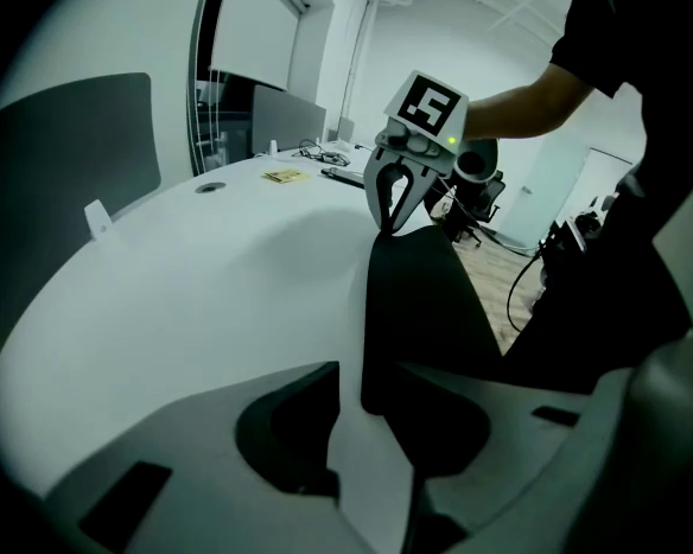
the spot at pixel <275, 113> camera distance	20.0in
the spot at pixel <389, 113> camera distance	6.0in
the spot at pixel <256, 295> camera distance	6.0in
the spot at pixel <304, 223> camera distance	10.0in
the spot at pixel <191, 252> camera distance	6.8in
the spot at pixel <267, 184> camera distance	13.8in
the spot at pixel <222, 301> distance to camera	5.5in
